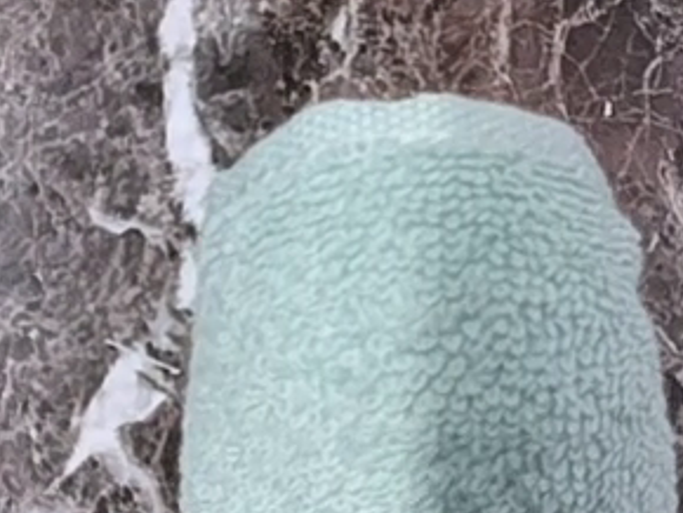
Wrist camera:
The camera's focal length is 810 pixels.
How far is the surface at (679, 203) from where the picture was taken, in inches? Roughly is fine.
That's 5 inches.
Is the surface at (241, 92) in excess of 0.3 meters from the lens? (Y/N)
N
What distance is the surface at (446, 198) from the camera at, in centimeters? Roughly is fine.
Maybe 7 centimeters.
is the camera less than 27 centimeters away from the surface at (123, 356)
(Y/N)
Y
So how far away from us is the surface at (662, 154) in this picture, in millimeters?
Around 137 millimeters.
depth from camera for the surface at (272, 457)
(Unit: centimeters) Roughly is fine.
It's roughly 7 centimeters from the lens.
